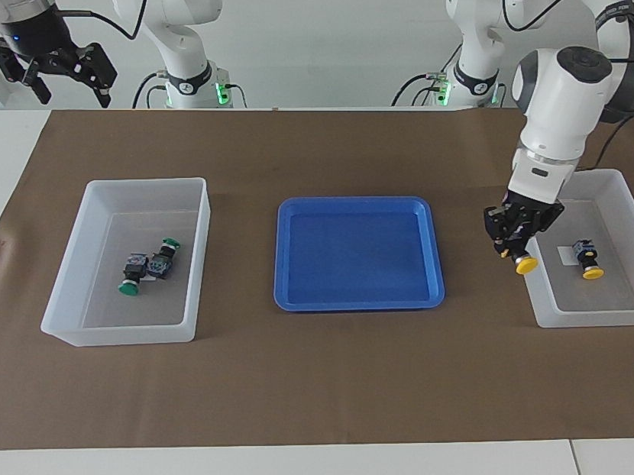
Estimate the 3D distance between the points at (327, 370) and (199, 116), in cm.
72.9
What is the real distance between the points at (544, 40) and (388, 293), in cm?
141.5
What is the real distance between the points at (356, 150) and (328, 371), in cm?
54.4
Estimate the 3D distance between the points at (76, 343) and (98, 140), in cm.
52.7
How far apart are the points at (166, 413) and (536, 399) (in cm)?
64.5
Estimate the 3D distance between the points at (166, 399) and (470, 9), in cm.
106.8
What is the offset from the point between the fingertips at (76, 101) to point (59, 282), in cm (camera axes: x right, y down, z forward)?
-10.5, 29.9, 13.5
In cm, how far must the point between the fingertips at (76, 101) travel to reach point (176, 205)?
38.1
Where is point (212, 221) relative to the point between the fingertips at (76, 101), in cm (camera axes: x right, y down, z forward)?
11.9, 19.6, 32.4
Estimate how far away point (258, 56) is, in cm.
185.2
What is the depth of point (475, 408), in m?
0.82
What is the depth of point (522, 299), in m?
0.94
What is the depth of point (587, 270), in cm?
95.8
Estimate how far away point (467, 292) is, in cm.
94.5
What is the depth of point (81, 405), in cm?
80.6
